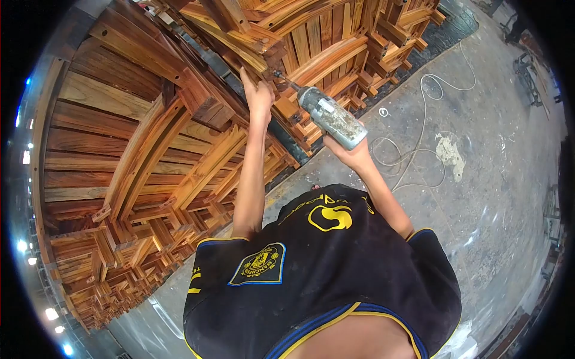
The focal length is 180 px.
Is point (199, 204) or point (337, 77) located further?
point (199, 204)

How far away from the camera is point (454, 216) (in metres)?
1.208

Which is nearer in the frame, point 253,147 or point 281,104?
point 253,147

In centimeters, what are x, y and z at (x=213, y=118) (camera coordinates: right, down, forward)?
(-13.7, -11.1, 28.9)

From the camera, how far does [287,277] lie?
0.180 m

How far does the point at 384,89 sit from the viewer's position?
1283 mm

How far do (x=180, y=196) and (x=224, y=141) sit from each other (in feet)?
0.905

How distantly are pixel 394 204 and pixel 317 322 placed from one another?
0.966ft

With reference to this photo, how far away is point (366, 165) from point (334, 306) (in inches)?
9.76

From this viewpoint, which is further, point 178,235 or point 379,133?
point 379,133

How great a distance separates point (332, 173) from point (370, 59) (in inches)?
34.73

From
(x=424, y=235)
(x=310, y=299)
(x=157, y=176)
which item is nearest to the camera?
(x=310, y=299)

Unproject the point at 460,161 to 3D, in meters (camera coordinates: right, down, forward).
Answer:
(1.609, -0.192, 1.181)

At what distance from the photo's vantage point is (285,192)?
1462 mm

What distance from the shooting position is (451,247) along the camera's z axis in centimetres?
122.8

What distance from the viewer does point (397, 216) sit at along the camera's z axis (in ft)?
1.119

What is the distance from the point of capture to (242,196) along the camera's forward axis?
14.90 inches

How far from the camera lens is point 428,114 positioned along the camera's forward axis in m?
1.231

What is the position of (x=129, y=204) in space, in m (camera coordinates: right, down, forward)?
(-0.432, 0.061, 0.345)

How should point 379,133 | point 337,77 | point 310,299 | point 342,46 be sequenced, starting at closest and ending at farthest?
point 310,299 → point 342,46 → point 337,77 → point 379,133

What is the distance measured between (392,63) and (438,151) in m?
0.862

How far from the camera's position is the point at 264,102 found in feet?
1.201

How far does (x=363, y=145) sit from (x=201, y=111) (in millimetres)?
278
